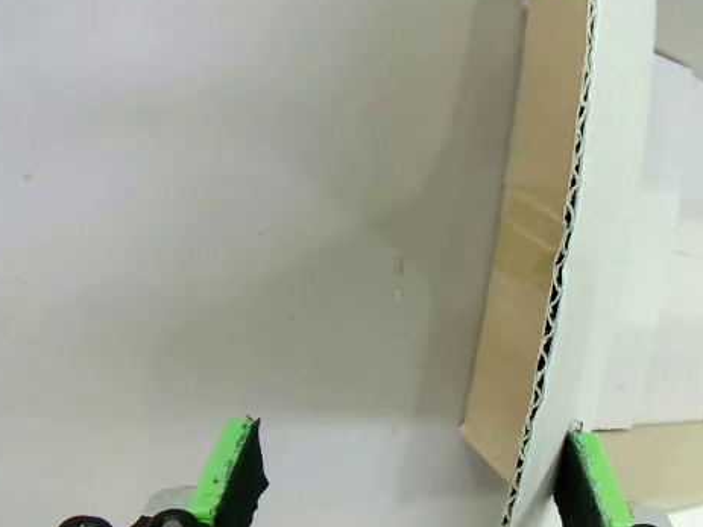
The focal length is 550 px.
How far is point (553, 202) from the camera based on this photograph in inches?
9.79

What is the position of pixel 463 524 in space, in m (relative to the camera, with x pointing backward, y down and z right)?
(-0.316, 0.164, 0.071)

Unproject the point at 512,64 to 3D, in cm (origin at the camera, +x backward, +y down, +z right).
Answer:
(-28.1, -11.0, 8.7)

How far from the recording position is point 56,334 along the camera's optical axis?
0.25 m

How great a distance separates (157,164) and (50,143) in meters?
0.06

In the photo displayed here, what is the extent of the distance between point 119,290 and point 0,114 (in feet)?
0.35

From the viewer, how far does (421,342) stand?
291 millimetres

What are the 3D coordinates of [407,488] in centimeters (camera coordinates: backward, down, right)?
(-30.2, 13.1, 3.2)

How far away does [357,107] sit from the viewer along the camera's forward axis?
0.873 feet

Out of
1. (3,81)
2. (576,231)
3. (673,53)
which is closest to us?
(576,231)

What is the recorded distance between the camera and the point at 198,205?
10.04 inches

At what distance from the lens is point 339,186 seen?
0.27 meters

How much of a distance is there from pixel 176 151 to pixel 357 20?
0.11m

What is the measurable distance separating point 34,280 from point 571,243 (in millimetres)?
237

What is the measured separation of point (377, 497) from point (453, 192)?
0.580 feet

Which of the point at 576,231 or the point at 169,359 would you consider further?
the point at 169,359

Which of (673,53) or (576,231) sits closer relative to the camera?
(576,231)

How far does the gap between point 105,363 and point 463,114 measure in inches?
8.76

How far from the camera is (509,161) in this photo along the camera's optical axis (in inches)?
11.32

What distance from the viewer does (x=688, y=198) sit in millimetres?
318

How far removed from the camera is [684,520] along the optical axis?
0.742 feet

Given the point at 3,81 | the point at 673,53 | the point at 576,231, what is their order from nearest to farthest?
1. the point at 576,231
2. the point at 3,81
3. the point at 673,53
